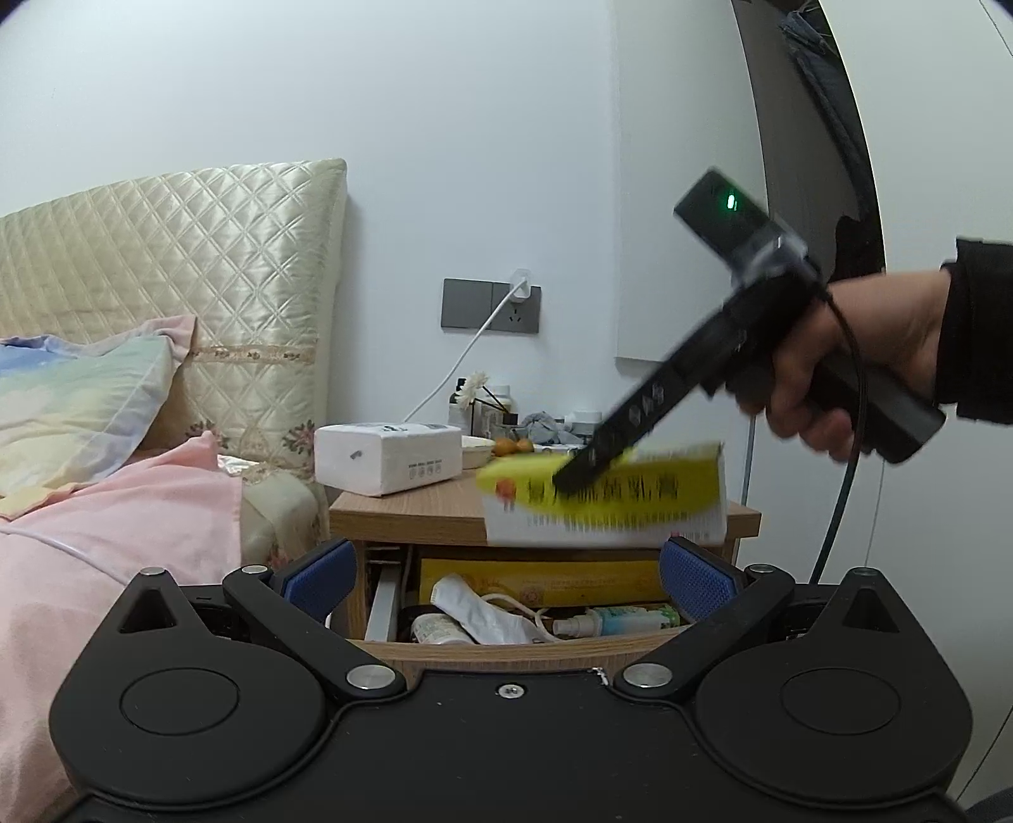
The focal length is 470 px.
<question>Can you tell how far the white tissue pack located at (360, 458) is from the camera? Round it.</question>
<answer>The camera is 39 cm from the white tissue pack located at (360, 458).</answer>
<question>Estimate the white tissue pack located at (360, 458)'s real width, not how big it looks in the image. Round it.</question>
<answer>Roughly 6 cm.</answer>
